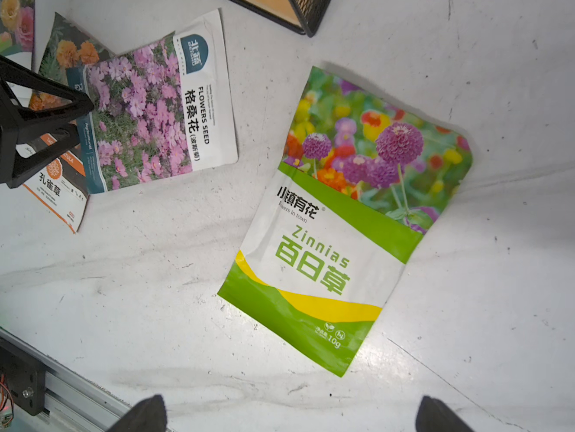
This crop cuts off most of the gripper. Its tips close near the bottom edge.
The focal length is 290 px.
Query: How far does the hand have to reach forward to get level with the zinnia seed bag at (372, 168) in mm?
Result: I'd say 136 millimetres.
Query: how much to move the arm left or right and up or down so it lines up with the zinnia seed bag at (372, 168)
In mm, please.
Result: Just 52 millimetres right and 46 millimetres up.
